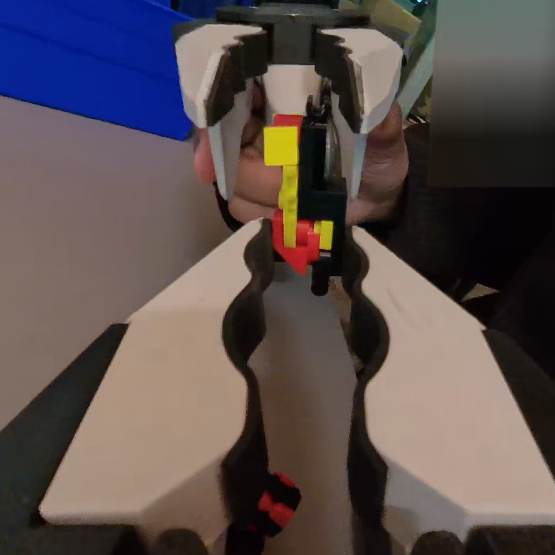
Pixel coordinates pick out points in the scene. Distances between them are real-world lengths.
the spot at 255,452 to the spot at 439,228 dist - 0.309 m
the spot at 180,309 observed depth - 0.101 m
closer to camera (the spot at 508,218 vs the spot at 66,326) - the spot at 66,326
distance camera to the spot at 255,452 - 0.074 m
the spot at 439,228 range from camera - 0.352 m
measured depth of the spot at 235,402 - 0.079 m
